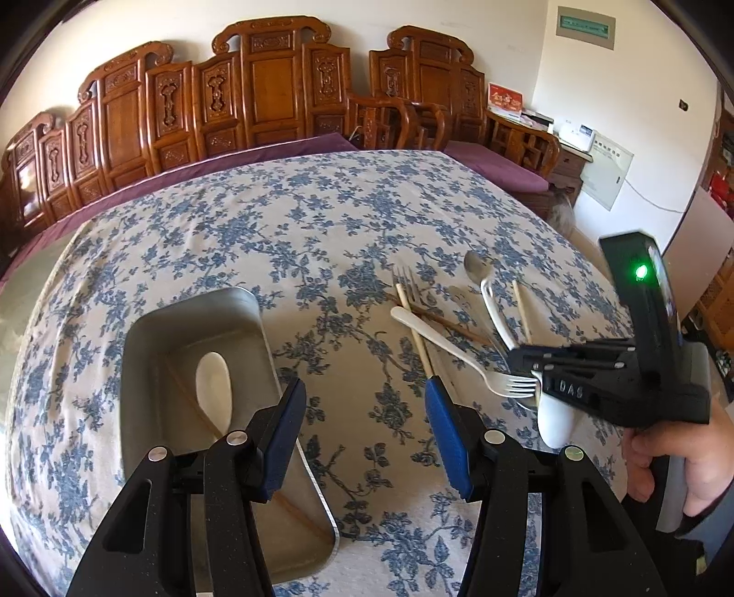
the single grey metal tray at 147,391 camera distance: 0.175 m.
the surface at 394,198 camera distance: 0.448 m.
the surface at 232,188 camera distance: 0.457 m.
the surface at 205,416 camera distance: 0.185 m.
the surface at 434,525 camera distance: 0.151 m.
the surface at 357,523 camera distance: 0.151 m.
